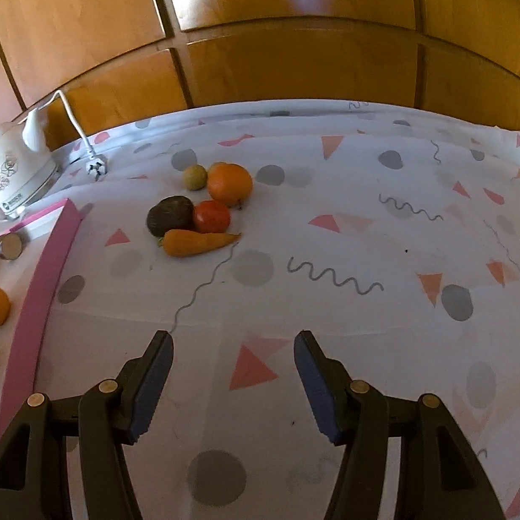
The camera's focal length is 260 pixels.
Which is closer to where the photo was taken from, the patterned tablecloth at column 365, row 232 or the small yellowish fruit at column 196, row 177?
The patterned tablecloth.
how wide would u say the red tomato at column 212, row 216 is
Approx. 3.0 centimetres.
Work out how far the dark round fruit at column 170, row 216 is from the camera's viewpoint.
Approx. 20.6 centimetres.
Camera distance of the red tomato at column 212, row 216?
Approx. 20.0 centimetres.
